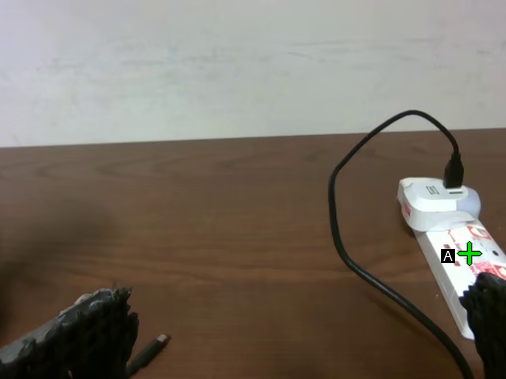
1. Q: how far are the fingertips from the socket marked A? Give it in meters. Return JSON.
{"answer_m": 0.254}
